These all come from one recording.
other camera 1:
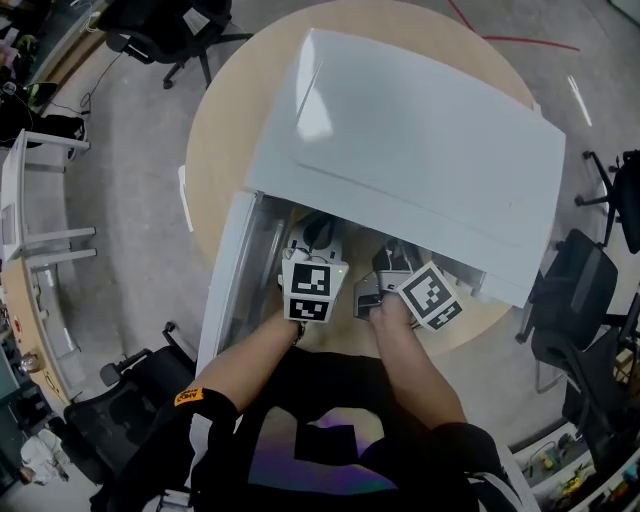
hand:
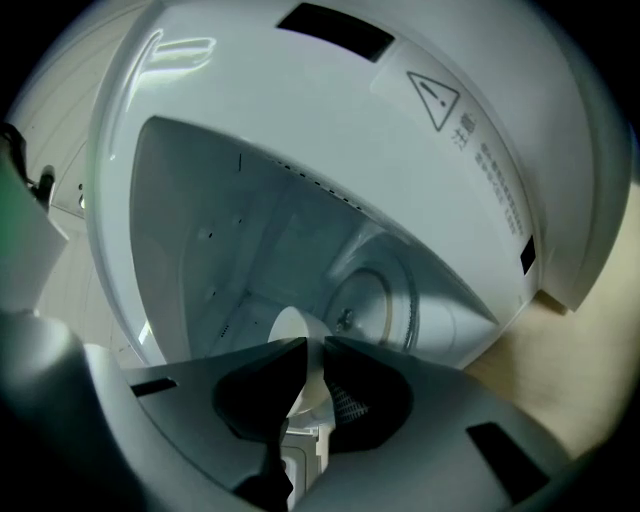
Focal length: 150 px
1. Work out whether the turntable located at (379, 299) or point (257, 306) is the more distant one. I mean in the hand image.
point (257, 306)
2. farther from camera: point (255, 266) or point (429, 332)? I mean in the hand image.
point (255, 266)
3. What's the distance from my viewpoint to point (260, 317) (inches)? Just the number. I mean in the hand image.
12.9
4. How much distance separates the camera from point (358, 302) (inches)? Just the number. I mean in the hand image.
8.4
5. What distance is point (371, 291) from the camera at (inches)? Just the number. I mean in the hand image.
7.8
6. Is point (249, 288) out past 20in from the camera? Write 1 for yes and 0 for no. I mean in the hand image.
0
